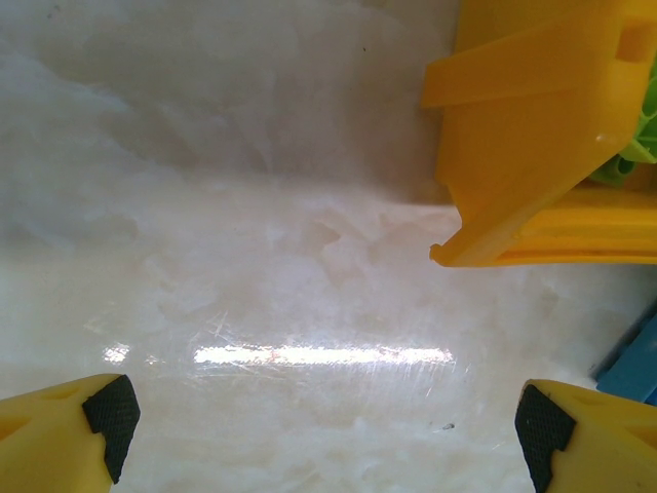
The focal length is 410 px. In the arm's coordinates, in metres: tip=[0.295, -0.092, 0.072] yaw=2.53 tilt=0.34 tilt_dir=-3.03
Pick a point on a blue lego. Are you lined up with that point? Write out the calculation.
Blue lego: pixel (628, 377)
Going straight down, the gripper lands at: (283, 305)
Offset right in the picture: about 0.159 m
Offset up in the picture: about -0.045 m
Picture right, in the arm's axes = (cos(yaw), sin(yaw)) = (cos(2.53), sin(2.53)) = (-0.819, 0.574)
Picture up, in the arm's axes = (-sin(yaw), cos(yaw)) = (-0.574, -0.819)
Move = offset right * picture right + offset up * picture up = 0.159 * (-0.819, 0.574) + (-0.045) * (-0.574, -0.819) = (-0.104, 0.128) m
Goal = tip + move = (0.295, -0.092) + (-0.104, 0.128) = (0.191, 0.036) m
Distance to move = sqrt((-0.104)^2 + 0.128^2) = 0.165 m
Lined up (within 0.02 m)? 0.165 >= 0.02, so no
